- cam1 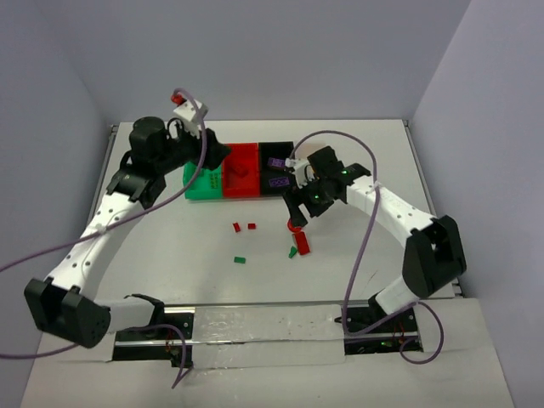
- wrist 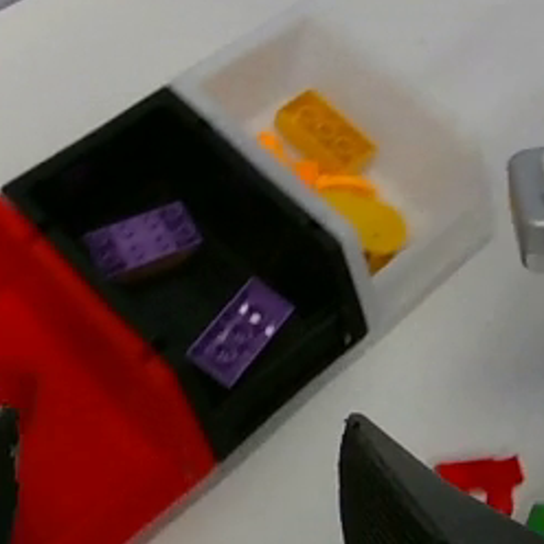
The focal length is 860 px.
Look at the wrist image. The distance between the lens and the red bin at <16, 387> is 18.6 inches.
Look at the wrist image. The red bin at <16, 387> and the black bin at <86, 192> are 4.7 inches apart.
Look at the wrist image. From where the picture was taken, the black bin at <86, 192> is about 19.6 inches away.
